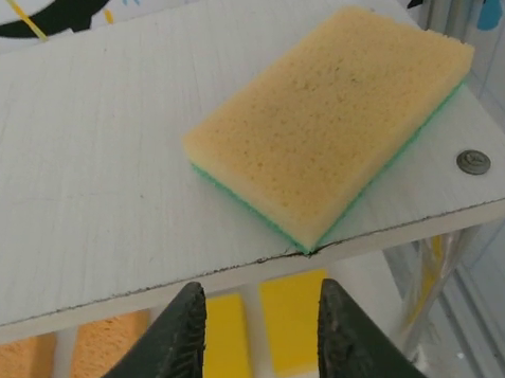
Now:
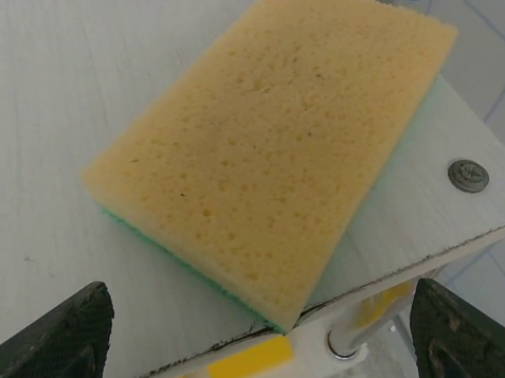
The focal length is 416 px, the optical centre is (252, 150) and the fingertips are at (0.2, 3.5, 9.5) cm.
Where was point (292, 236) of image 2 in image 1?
[315, 182]
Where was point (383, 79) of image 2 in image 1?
[403, 83]
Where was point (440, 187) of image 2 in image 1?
[448, 169]
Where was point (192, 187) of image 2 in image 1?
[252, 149]
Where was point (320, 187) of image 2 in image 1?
[340, 153]
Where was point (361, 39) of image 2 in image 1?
[391, 54]
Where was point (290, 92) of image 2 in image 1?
[330, 90]
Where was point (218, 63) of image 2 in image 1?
[281, 70]
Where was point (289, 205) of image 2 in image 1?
[316, 163]
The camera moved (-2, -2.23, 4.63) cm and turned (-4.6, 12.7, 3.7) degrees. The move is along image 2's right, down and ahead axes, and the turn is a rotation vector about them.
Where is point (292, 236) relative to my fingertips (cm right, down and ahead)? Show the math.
Match in image 1: (315, 182)
Lens distortion: small
With the camera's turn undone = (315, 182) rotated by (4.6, -12.7, -3.7) degrees = (223, 147)
Parallax in y = 147 - 236 = -89 px
Pixels from centre = 147 - 150 = -3 px
Depth = (focal length * move down - pixels from centre * move ahead) / parallax = (416 * (-2.23) - (-3) * 4.63) / (-89) = (-927.68 - (-13.89)) / (-89) = -913.79 / (-89) = 10.3 cm
Right of the camera = (x - centre x) * depth / focal length = (292 - 252) * 10.3 / 416 = 1.0 cm
Down from the camera = (y - centre y) * depth / focal length = (236 - 150) * 10.3 / 416 = 2.1 cm
Offset = (right, down, depth) - fingertips = (1.0, 2.1, 10.3) - (0.2, 3.5, 9.5) = (0.8, -1.4, 0.8) cm
Between the fingers? maybe
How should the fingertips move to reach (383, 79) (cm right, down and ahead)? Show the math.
Match in image 1: (403, 83)
Lens distortion: small
With the camera's turn undone = (403, 83) rotated by (4.6, -12.7, -3.7) degrees = (301, 46)
Parallax in x = 301 - 383 = -82 px
Pixels from centre = 301 - 252 = 49 px
Depth = (focal length * move right - pixels from centre * move ahead) / parallax = (416 * (-2) - 49 * 4.63) / (-82) = (-832 - 226.87) / (-82) = -1058.87 / (-82) = 12.9 cm
Right of the camera = (x - centre x) * depth / focal length = (383 - 252) * 12.9 / 416 = 4.1 cm
Down from the camera = (y - centre y) * depth / focal length = (79 - 150) * 12.9 / 416 = -2.2 cm
Offset = (right, down, depth) - fingertips = (4.1, -2.2, 12.9) - (0.2, 3.5, 9.5) = (3.9, -5.7, 3.4) cm
Between the fingers? no
